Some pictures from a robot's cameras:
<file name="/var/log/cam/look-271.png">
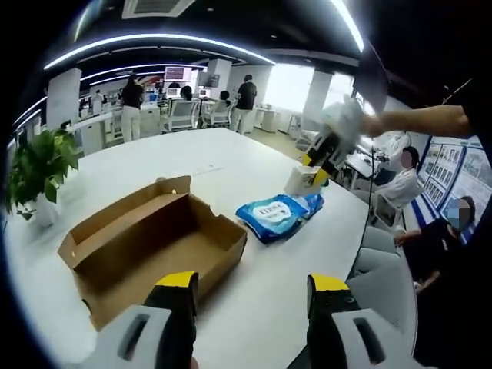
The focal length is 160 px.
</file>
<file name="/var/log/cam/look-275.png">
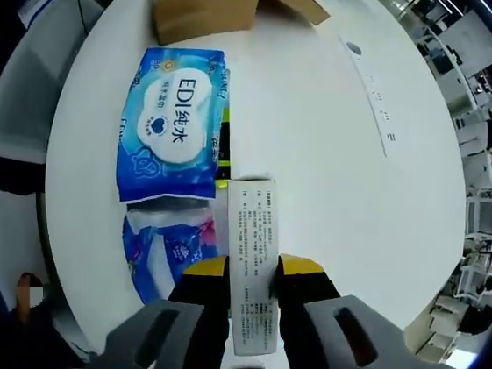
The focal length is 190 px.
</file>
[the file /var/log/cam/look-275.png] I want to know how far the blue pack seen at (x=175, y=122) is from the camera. 6.5 inches.
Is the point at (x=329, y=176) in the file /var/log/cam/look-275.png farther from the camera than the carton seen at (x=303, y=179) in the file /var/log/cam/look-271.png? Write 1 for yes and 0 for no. 0
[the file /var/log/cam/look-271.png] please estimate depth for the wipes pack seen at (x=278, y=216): 15.8 inches.
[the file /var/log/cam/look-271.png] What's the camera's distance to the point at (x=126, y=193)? 15.7 inches.
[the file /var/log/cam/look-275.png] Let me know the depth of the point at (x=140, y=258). 5.3 inches.
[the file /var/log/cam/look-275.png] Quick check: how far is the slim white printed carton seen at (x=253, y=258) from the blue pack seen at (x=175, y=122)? 5.7 inches.
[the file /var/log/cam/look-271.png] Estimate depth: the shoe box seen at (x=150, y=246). 10.9 inches.
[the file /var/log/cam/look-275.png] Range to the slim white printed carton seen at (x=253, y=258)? 3.7 inches.
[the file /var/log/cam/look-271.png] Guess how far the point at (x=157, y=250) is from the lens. 11.3 inches.
